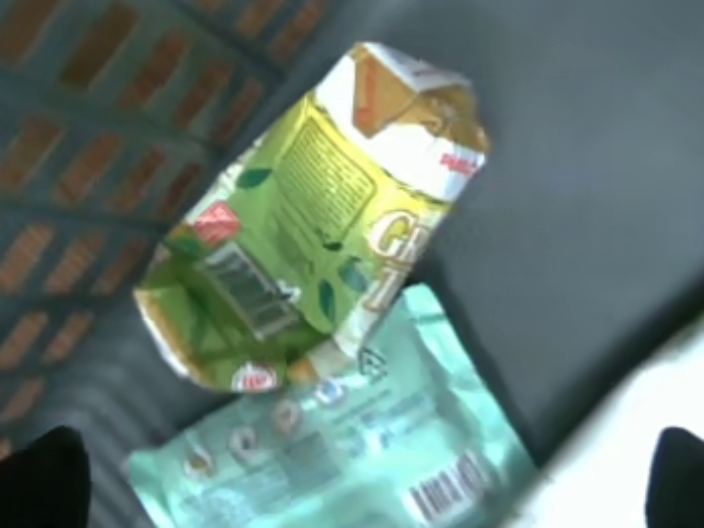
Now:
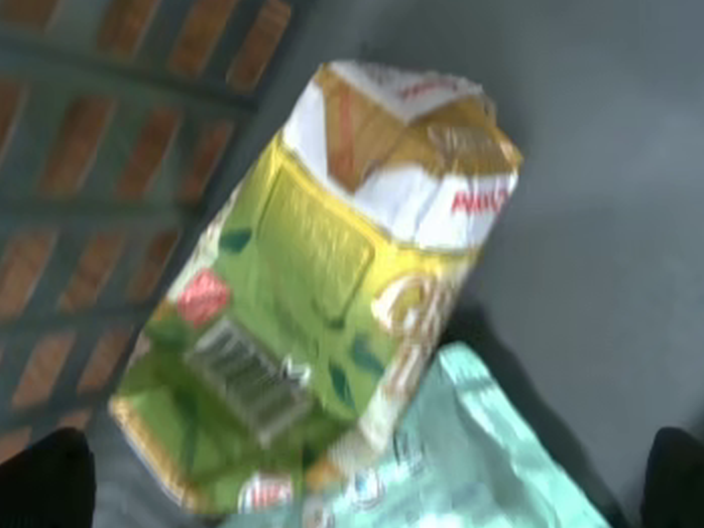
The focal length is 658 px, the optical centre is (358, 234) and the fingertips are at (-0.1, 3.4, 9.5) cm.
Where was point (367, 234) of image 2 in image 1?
[373, 174]
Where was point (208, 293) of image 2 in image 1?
[221, 221]
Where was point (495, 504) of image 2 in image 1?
[434, 412]
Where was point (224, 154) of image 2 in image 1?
[251, 110]
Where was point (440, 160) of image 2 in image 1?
[438, 123]
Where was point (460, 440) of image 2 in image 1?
[413, 359]
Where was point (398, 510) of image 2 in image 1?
[355, 412]
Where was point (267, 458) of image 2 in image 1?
[258, 352]
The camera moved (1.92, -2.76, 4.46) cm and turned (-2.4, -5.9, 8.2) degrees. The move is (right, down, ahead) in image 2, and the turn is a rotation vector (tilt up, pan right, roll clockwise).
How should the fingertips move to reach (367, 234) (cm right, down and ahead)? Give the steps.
Match in image 1: (373, 174)
Lens distortion: small
With the camera's turn undone = (373, 174) rotated by (2.4, 5.9, -8.2) degrees = (430, 139)
Shift in y = 139 − 234 = -95 px
Pixels from centre = 139 − 234 = -95 px
Depth = (focal length × move down − pixels from centre × move ahead) ÷ shift = (658 × (-2.76) − (-95) × 4.46) ÷ (-95) = (-1816.08 − (-423.7)) ÷ (-95) = -1392.38 ÷ (-95) = 14.7 cm
Right of the camera = (x − centre x) × depth ÷ focal length = (367 − 358) × 14.7 ÷ 658 = 0.2 cm
Down from the camera = (y − centre y) × depth ÷ focal length = (234 − 234) × 14.7 ÷ 658 = 0.0 cm
From the fingertips = (right, down, depth) − fingertips = (0.2, 0.0, 14.7) − (-0.1, 3.4, 9.5) = (0.3, -3.4, 5.2) cm
Is that point where the fingertips would close? no
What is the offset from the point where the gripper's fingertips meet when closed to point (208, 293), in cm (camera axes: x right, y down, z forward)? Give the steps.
Match in image 1: (221, 221)
Lens distortion: small
With the camera's turn undone = (221, 221) rotated by (2.4, 5.9, -8.2) degrees = (288, 208)
Shift in y = 208 − 293 = -85 px
Pixels from centre = 208 − 234 = -26 px
Depth = (focal length × move down − pixels from centre × move ahead) ÷ shift = (658 × (-2.76) − (-26) × 4.46) ÷ (-85) = (-1816.08 − (-115.96)) ÷ (-85) = -1700.12 ÷ (-85) = 20.0 cm
Right of the camera = (x − centre x) × depth ÷ focal length = (208 − 358) × 20.0 ÷ 658 = -4.6 cm
Down from the camera = (y − centre y) × depth ÷ focal length = (293 − 234) × 20.0 ÷ 658 = 1.8 cm
From the fingertips = (right, down, depth) − fingertips = (-4.6, 1.8, 20.0) − (-0.1, 3.4, 9.5) = (-4.5, -1.6, 10.5) cm
Is that point where the fingertips would close? no
